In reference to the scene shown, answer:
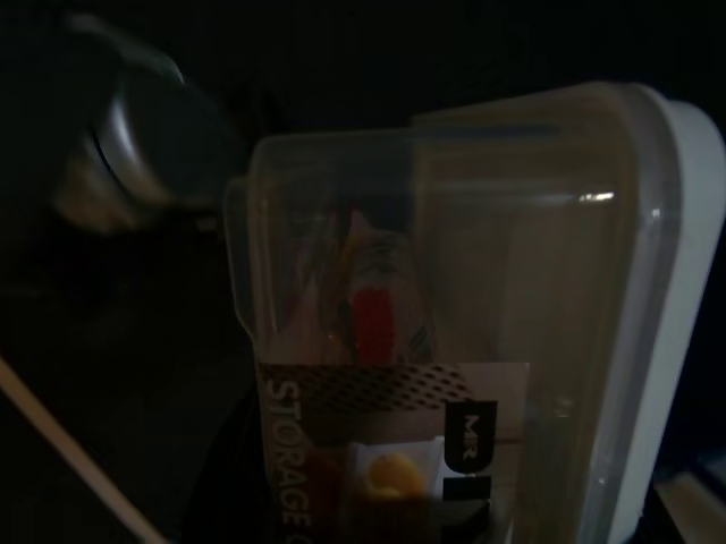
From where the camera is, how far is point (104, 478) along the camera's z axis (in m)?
0.769

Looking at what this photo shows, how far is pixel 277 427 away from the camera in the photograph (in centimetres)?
6.4

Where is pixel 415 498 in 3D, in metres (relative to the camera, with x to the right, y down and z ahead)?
(0.007, 0.033, 0.063)

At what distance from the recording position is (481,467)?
0.062m

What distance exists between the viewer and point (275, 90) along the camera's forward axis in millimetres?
551

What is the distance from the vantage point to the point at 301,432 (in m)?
0.064

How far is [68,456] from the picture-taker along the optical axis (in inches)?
30.44

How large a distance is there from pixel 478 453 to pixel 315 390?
0.023m

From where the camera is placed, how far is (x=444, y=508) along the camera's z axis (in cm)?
6.4

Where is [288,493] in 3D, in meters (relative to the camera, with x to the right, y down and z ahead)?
(-0.011, 0.033, 0.065)

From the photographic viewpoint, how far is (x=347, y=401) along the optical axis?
0.061 m

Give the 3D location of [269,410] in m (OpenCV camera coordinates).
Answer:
(-0.013, 0.020, 0.063)

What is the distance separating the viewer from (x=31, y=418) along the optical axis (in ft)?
2.435
